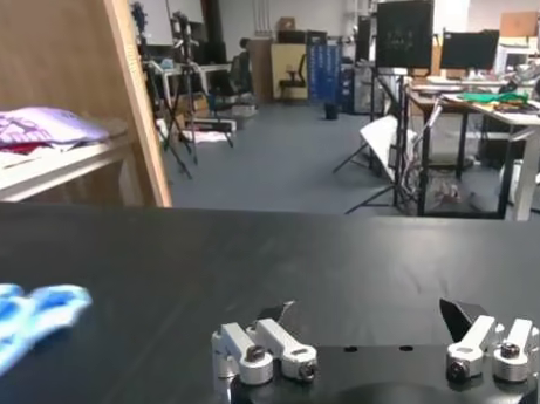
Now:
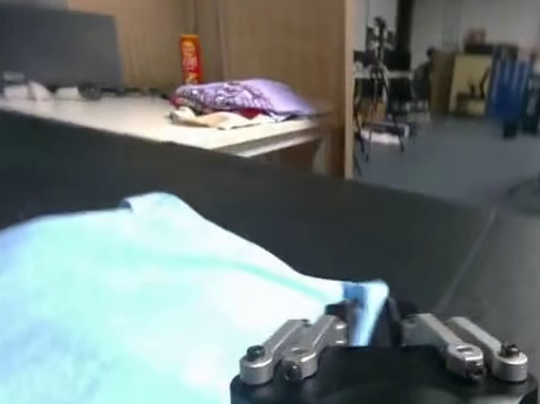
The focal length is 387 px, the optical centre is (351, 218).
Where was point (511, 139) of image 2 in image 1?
[333, 120]
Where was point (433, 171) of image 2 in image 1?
[265, 162]
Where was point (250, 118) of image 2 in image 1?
[26, 154]
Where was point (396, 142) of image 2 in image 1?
[223, 138]
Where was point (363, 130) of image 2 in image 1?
[185, 130]
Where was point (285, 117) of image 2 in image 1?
[72, 146]
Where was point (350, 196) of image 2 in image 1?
[132, 222]
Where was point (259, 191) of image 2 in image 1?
[40, 235]
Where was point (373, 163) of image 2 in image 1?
[201, 164]
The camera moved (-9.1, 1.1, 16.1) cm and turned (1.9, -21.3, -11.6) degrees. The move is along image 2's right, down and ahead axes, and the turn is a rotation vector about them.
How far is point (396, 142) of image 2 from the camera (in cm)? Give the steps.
In image 1: (223, 138)
Lens distortion: small
With the camera's turn undone = (223, 138) rotated by (-1.9, 21.3, 11.6) degrees = (387, 146)
Disparity in x = 387 - 396 = -9 px, too small to triangulate
Estimated depth: about 452.4 cm
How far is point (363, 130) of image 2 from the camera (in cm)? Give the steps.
In image 1: (185, 130)
Lens distortion: small
With the camera's turn undone = (185, 130) rotated by (-1.9, 21.3, 11.6) degrees = (355, 134)
Disparity in x = 355 - 363 = -8 px, too small to triangulate
Estimated depth: about 463.5 cm
